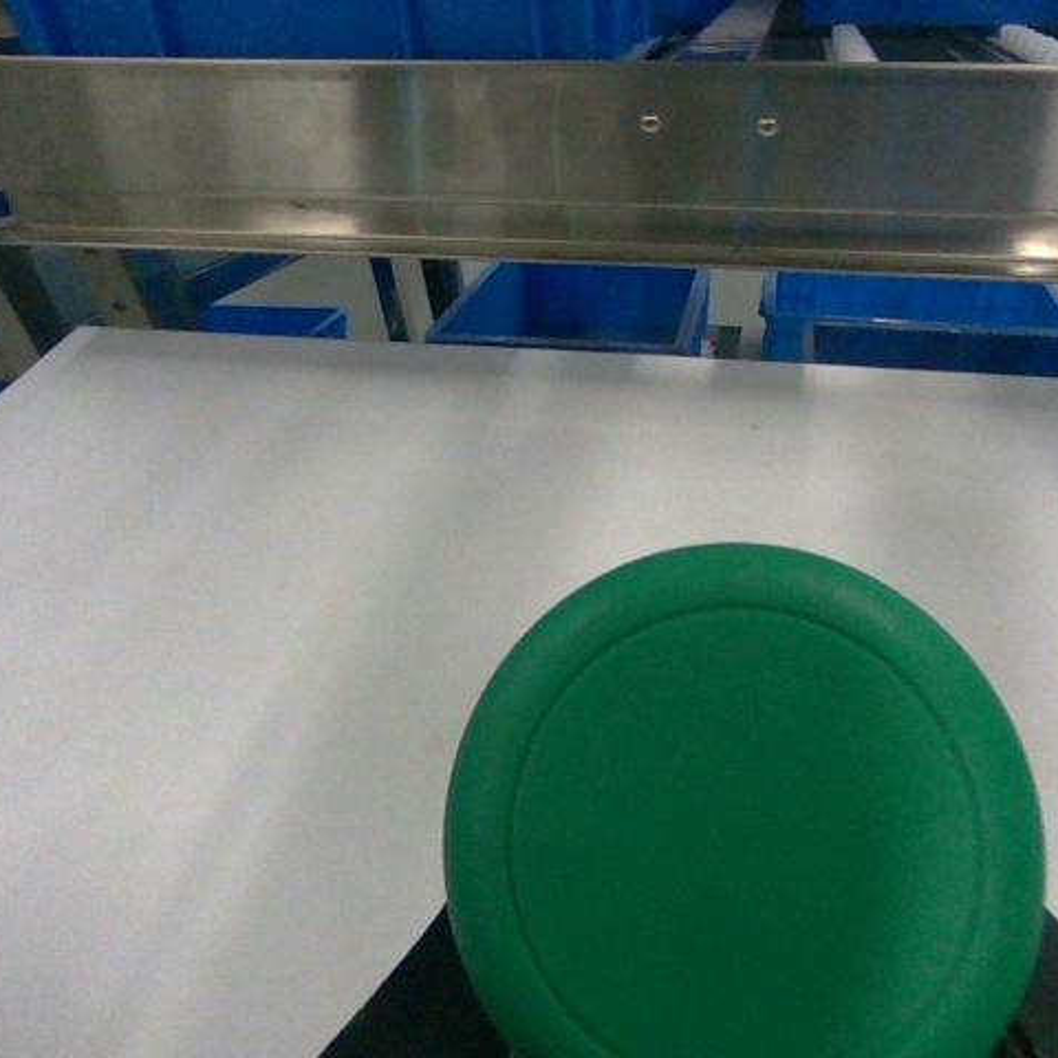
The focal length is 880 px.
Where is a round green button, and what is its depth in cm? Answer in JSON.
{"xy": [746, 805], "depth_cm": 6.3}
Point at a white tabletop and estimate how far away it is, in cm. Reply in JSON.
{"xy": [201, 574], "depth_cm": 42.5}
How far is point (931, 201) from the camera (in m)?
0.406
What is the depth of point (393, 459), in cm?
47.7
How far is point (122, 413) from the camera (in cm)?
53.4
